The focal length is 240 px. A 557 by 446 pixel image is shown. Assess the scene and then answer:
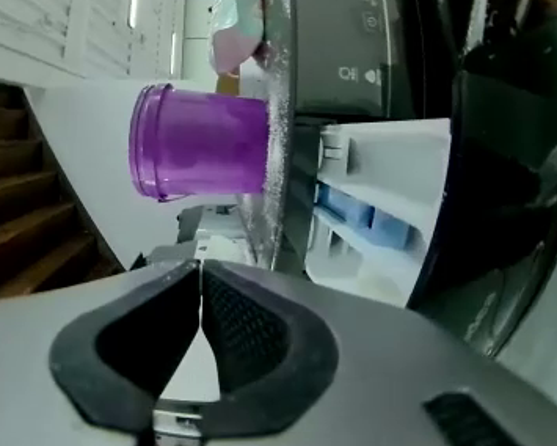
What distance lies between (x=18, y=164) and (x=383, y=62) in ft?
6.095

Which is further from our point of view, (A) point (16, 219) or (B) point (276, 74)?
(A) point (16, 219)

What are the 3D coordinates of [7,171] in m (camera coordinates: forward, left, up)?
(0.814, 1.592, 0.171)

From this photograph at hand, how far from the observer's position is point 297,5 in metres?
0.158

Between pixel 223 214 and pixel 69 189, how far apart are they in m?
1.164

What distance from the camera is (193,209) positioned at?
1295mm

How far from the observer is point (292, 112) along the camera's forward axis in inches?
7.37

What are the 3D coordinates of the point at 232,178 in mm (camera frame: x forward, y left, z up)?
(287, 55, 54)

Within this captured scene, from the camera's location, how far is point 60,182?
3.992ft

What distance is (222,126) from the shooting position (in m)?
0.255

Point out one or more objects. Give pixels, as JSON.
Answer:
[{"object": "white detergent drawer", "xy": [386, 203]}]

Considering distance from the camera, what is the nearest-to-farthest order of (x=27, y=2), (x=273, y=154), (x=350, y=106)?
(x=350, y=106) → (x=273, y=154) → (x=27, y=2)

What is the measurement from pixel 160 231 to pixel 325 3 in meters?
1.726

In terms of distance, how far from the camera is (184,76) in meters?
4.505

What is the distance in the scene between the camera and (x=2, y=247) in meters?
0.674

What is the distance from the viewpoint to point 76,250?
3.896 feet

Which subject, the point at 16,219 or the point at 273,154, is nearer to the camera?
the point at 273,154

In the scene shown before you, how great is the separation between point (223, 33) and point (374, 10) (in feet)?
0.645
